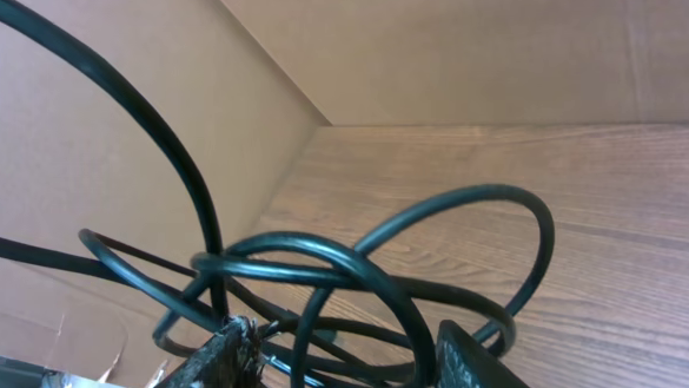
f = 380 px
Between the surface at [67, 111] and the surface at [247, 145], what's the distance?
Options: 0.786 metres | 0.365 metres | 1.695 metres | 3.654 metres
0.365 metres

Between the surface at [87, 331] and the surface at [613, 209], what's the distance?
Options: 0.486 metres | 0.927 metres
0.927 metres

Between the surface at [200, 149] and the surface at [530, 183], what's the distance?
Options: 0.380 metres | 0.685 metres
0.685 metres

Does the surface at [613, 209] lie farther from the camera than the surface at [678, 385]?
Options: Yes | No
Yes

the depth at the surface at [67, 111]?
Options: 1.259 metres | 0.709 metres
0.709 metres

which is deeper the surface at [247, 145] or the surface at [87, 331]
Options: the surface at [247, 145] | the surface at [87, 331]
the surface at [247, 145]

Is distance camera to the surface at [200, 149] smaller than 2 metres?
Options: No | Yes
Yes

